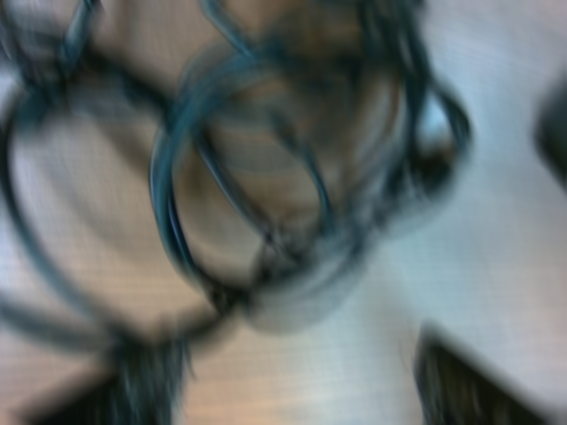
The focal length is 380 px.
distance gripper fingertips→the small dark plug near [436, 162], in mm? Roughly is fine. 120 mm.
